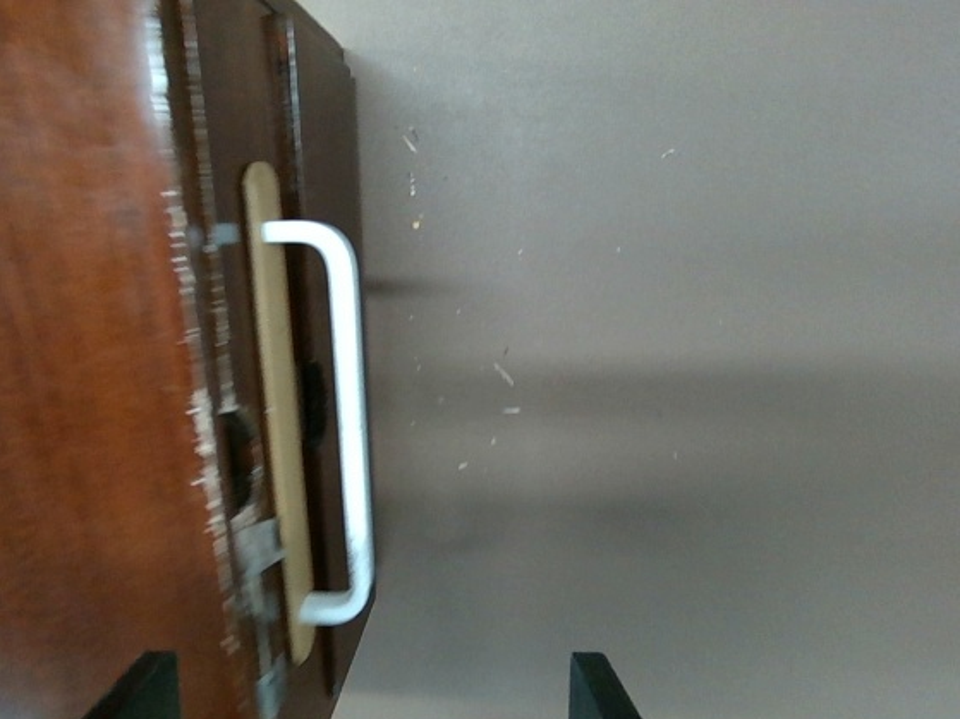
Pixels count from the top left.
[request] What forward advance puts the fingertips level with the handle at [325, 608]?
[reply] around 11.4 cm
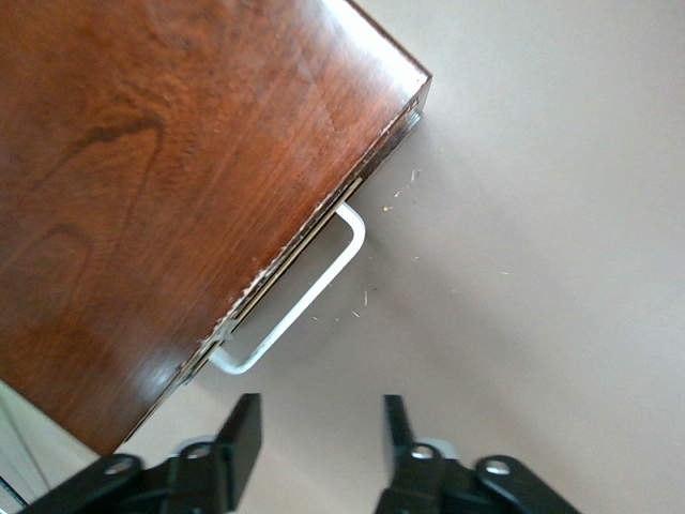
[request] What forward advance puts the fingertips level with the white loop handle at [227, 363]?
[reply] around 19.7 cm
